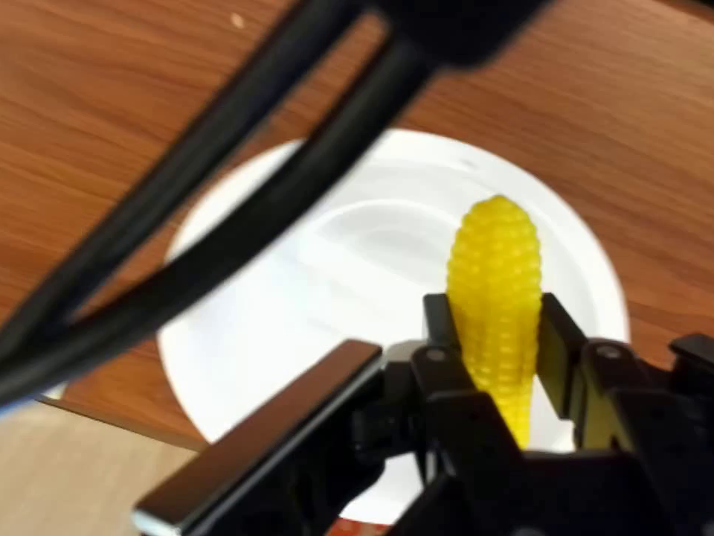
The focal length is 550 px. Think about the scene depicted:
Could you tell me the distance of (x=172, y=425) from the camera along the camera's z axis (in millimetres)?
390

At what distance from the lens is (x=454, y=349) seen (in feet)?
0.426

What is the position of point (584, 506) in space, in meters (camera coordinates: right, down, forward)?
(0.035, 0.037, 0.082)

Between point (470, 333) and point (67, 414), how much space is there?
340 millimetres

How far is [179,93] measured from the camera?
0.961 ft

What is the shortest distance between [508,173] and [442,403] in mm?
137

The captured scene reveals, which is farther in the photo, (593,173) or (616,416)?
(593,173)

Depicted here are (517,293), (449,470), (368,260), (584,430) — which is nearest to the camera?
(449,470)

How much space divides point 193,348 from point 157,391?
13.7 cm

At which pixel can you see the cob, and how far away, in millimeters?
[497,272], 158 millimeters

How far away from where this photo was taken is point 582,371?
0.407 feet

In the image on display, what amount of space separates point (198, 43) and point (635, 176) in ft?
0.768

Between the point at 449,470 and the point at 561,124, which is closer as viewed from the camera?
the point at 449,470

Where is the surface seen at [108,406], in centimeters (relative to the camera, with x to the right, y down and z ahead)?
(-17.1, 9.5, 39.3)

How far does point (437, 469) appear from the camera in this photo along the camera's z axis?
95mm

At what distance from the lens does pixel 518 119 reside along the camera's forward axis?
27.5 centimetres

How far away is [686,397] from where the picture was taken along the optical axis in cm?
11.1

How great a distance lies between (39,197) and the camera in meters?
0.332
